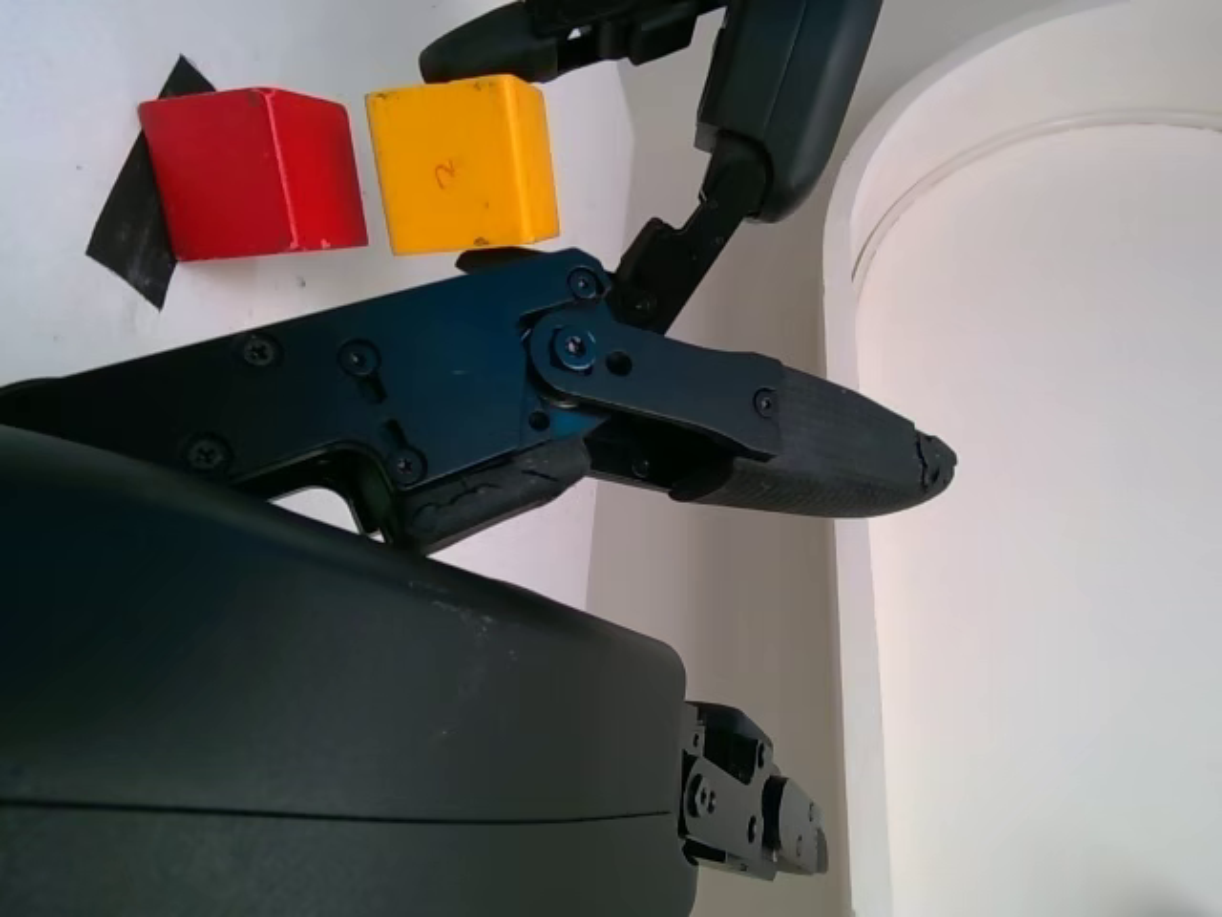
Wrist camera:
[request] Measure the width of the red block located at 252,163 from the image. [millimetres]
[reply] 63 mm
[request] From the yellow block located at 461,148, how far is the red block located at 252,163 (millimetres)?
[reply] 67 mm
